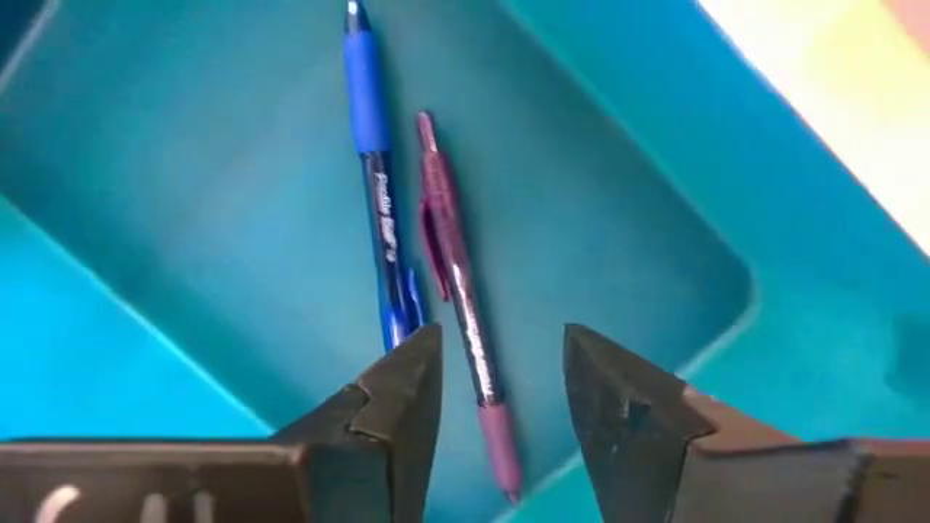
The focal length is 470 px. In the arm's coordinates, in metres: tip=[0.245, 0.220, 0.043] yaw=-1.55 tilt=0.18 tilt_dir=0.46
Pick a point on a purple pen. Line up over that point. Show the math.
Purple pen: pixel (458, 297)
Spot straight below the gripper: (510, 292)
Gap right in the image ≈ -0.018 m
Gap up in the image ≈ -0.001 m
Image right, in the arm's axes = (cos(yaw), sin(yaw)) = (cos(-1.55), sin(-1.55)) = (0.021, -1.000)
Image up, in the arm's axes = (-sin(yaw), cos(yaw)) = (1.000, 0.021)
Move = gap right × image right + gap up × image up = -0.018 × (0.021, -1.000) + (-0.001) × (1.000, 0.021) = (-0.001, 0.018) m
New position = tip + move = (0.245, 0.220) + (-0.001, 0.018) = (0.244, 0.238) m
Length of the move = √((-0.001)² + 0.018²) = 0.018 m
Lined up already (within 0.02 m)? 0.018 < 0.02, so yes
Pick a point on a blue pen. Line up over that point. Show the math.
Blue pen: pixel (369, 189)
Spot straight below the gripper: (510, 292)
Gap right in the image ≈ -0.045 m
Gap up in the image ≈ 0.036 m
Image right, in the arm's axes = (cos(yaw), sin(yaw)) = (cos(-1.55), sin(-1.55)) = (0.021, -1.000)
Image up, in the arm's axes = (-sin(yaw), cos(yaw)) = (1.000, 0.021)
Move = gap right × image right + gap up × image up = -0.045 × (0.021, -1.000) + 0.036 × (1.000, 0.021) = (0.035, 0.046) m
New position = tip + move = (0.245, 0.220) + (0.035, 0.046) = (0.280, 0.266) m
Length of the move = √(0.035² + 0.046²) = 0.058 m
Lined up already (within 0.02 m)? 0.058 ≥ 0.02, so no
